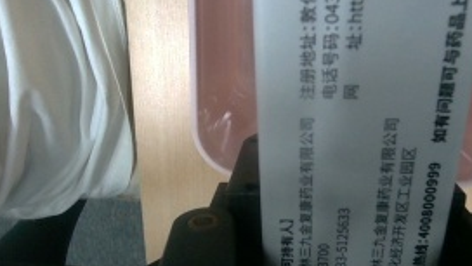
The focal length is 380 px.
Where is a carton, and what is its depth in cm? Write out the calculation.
Location: (358, 112)
Edge pixels: (261, 146), (460, 146)
Size in the image = 460 - 261 = 199 px
True size ≈ 3.4 cm
Depth = focal length × true size / size in the image = 380 × 3.4 / 199 = 6.5 cm
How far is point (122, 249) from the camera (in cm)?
111.5
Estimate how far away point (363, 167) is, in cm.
6.6
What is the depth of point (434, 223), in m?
0.070
